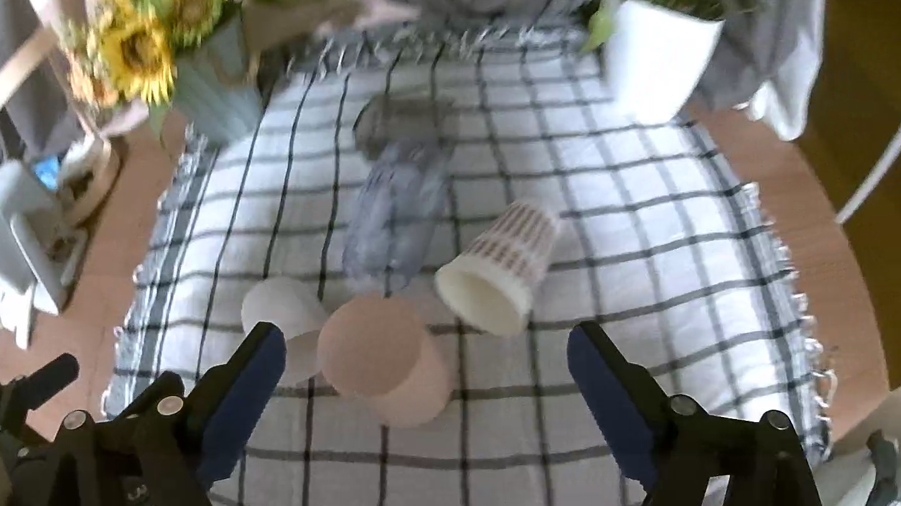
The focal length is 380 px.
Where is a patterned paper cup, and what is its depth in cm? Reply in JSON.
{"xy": [490, 285], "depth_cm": 24.3}
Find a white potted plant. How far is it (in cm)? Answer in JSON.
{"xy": [656, 26], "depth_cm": 29.7}
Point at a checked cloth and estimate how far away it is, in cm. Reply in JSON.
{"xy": [667, 251], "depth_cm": 30.6}
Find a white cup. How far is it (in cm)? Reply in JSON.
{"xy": [287, 304], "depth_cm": 25.9}
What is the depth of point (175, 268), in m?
0.359
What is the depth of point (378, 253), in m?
0.284
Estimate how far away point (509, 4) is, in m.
0.475
